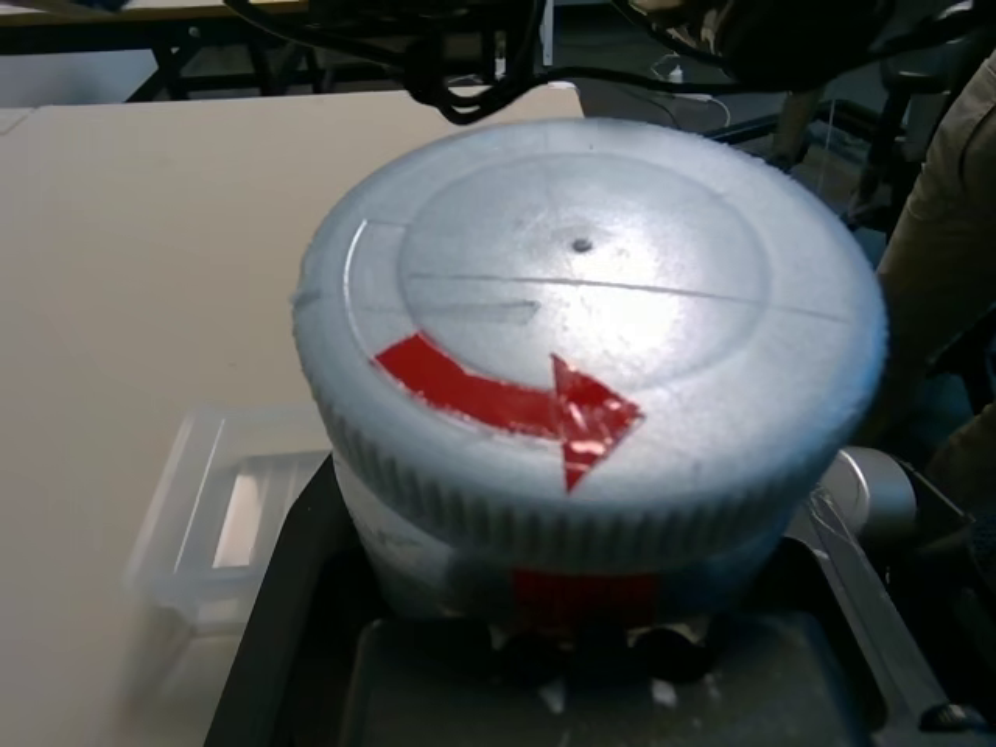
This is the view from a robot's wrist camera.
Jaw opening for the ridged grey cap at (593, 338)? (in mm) 62
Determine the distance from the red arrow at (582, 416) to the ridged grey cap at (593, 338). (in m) 0.009
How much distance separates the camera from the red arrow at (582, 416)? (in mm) 57
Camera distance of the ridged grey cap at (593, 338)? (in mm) 62
